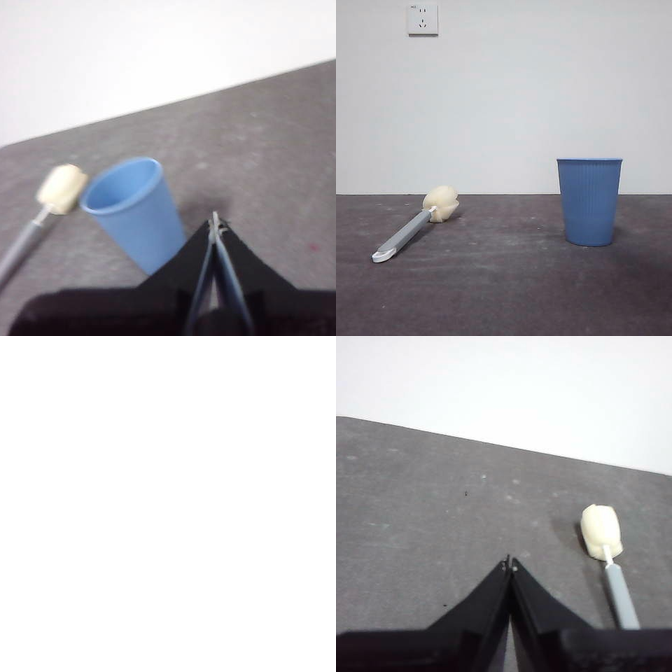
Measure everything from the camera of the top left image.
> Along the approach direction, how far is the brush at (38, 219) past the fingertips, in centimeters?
30.2 centimeters along the approach axis.
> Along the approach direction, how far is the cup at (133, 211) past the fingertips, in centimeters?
13.3 centimeters along the approach axis.
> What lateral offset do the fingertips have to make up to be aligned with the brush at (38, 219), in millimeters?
That's 265 millimeters to the left.
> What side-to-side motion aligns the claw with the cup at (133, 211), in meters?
0.072 meters to the left, roughly.
